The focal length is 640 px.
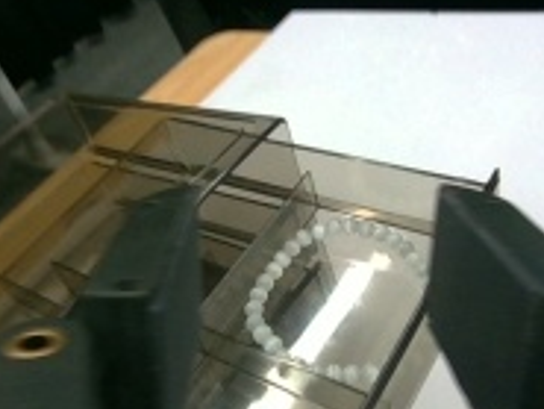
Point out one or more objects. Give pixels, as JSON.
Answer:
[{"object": "bracelet", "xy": [298, 292]}]

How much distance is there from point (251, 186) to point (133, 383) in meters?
0.155

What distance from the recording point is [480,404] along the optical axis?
89 mm

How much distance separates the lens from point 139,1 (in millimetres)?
2654

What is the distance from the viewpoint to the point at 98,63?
7.933ft

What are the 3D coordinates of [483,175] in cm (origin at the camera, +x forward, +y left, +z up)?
(33.9, -11.2, 1.5)

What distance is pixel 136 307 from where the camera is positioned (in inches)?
3.09

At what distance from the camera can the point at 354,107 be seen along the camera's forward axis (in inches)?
16.81

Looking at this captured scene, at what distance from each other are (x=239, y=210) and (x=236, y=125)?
0.034m

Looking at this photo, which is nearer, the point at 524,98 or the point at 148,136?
the point at 148,136

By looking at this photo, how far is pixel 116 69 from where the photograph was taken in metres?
2.333

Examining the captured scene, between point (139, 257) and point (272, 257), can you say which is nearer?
point (139, 257)

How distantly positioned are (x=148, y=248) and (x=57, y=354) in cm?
2.3

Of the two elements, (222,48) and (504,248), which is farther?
(222,48)

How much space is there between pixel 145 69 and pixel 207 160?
82.52 inches

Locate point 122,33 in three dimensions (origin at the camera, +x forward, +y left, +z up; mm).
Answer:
(2647, 605, 683)

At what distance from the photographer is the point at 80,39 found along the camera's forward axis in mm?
2479

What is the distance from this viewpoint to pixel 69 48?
2449mm
